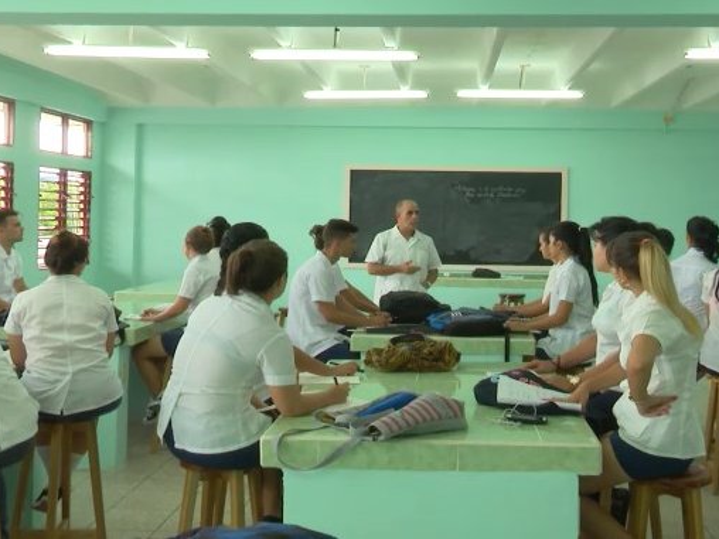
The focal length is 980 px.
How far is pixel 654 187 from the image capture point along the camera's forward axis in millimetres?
11802

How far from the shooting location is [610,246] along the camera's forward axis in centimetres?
344

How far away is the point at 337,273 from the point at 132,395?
219 centimetres

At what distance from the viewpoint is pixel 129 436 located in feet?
21.7

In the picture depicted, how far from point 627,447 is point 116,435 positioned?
3.51 meters

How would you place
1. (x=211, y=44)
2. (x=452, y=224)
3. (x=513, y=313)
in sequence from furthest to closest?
(x=452, y=224)
(x=211, y=44)
(x=513, y=313)

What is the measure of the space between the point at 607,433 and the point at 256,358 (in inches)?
49.7

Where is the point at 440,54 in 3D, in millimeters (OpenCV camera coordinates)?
(815, -2154, 9819)

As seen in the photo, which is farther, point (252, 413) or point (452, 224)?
point (452, 224)

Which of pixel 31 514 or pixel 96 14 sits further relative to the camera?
pixel 96 14

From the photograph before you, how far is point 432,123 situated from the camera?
468 inches

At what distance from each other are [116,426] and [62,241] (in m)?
1.87

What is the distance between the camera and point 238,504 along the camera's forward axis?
343 cm

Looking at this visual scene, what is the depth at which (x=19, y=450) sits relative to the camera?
3570mm

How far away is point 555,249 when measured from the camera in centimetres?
535

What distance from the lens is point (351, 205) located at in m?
11.9

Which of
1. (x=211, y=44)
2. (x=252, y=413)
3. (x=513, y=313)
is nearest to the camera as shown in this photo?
(x=252, y=413)

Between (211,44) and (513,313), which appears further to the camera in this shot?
(211,44)

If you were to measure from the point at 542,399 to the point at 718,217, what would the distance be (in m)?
9.51

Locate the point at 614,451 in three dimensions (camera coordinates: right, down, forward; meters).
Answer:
(0.84, 0.60, 3.22)

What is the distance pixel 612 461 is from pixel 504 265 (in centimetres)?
854

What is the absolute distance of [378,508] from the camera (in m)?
2.69

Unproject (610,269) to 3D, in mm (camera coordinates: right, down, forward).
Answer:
(902, 0, 3496)
